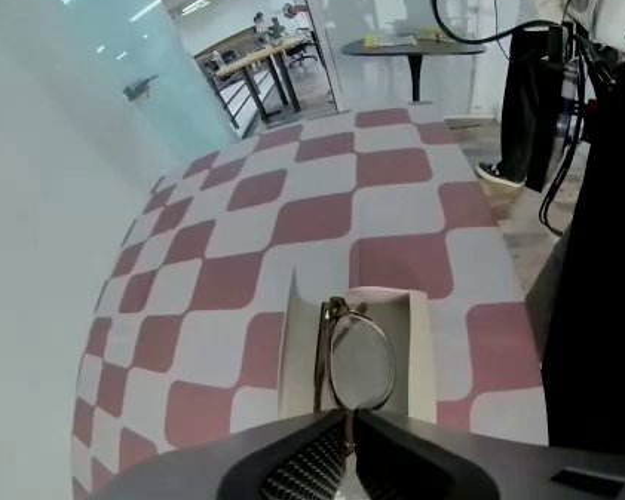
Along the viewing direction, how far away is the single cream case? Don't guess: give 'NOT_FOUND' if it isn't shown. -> Approximately 11.7 centimetres
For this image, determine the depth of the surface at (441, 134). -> Approximately 26.7 centimetres
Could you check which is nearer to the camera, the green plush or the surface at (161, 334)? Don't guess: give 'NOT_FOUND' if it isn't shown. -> NOT_FOUND
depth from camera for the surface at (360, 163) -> Approximately 27.3 centimetres
